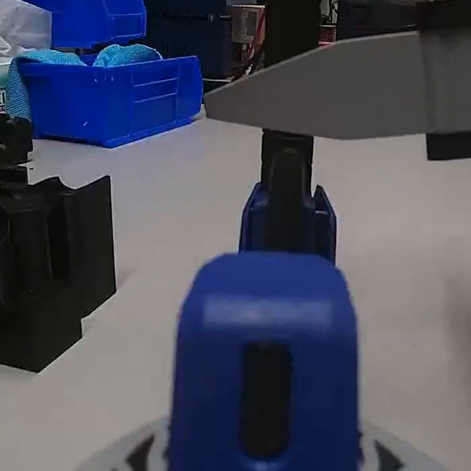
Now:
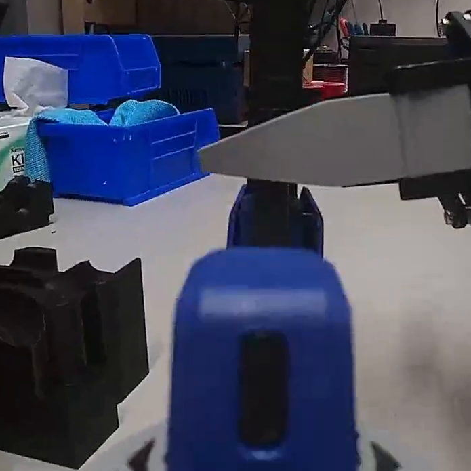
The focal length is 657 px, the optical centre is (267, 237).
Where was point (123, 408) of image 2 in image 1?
[87, 322]
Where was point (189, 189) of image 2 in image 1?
[172, 135]
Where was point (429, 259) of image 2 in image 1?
[403, 204]
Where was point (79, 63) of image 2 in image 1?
[64, 6]
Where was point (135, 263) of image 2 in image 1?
[104, 180]
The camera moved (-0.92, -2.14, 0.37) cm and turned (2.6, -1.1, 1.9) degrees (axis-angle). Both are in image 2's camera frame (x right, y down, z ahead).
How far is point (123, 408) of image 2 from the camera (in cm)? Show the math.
In image 1: (87, 322)
Lens distortion: small
Without the rotation = (87, 322) rotated by (-2.6, 1.1, -1.9) degrees = (103, 358)
Shift in y = 358 - 408 = -50 px
Pixels from centre = 358 - 237 = 121 px
Depth = (focal length × move down - pixels from centre × move ahead) / shift = (657 × (-2.14) - 121 × 0.37) / (-50) = (-1405.98 - 44.77) / (-50) = -1450.75 / (-50) = 29.0 cm
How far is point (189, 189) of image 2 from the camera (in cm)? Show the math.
In image 1: (172, 135)
Lens distortion: small
Without the rotation = (172, 135) rotated by (-2.6, 1.1, -1.9) degrees = (183, 169)
Shift in y = 169 - 189 = -20 px
Pixels from centre = 169 - 237 = -68 px
Depth = (focal length × move down - pixels from centre × move ahead) / shift = (657 × (-2.14) - (-68) × 0.37) / (-20) = (-1405.98 - (-25.16)) / (-20) = -1380.82 / (-20) = 69.0 cm
